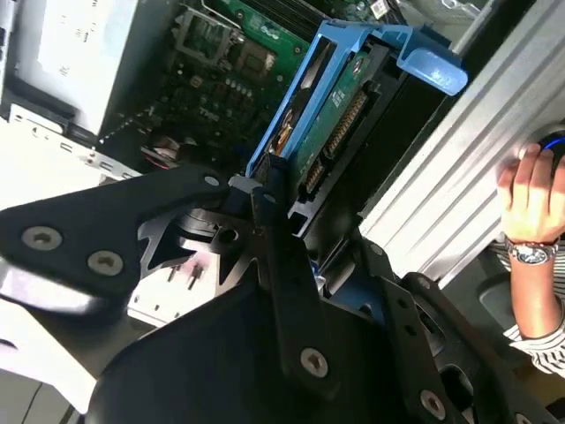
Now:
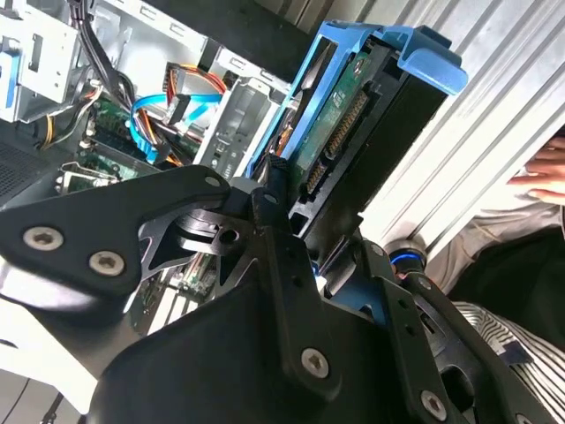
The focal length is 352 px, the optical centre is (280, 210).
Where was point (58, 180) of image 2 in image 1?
[178, 20]
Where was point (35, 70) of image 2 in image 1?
out of view
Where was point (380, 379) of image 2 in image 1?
on the gripper
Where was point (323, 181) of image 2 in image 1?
moved
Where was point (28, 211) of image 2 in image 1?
on the gripper
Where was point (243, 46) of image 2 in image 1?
out of view
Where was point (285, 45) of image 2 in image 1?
out of view
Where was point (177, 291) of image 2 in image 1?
hidden
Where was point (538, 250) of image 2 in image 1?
out of view
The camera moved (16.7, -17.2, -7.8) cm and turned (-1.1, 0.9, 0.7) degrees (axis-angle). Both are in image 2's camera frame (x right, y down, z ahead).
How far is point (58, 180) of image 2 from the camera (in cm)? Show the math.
Match in image 1: (178, 20)
Lens distortion: small
Corrected for the turn = (178, 20) rotated by (1.1, -0.9, -0.7) degrees = (168, 12)
Disparity in y = 12 - 180 = -168 px
Pixels from centre = 12 - 210 = -198 px
Depth = (focal length × move down - pixels from centre × move ahead) / disparity = (352 × (-17.2) - (-198) × (-7.8)) / (-168) = (-6054.4 - 1544.4) / (-168) = -7598.8 / (-168) = 45.2 cm
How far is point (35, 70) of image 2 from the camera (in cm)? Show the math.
Match in image 1: out of view, so can't triangulate
Depth ≈ 26.7 cm
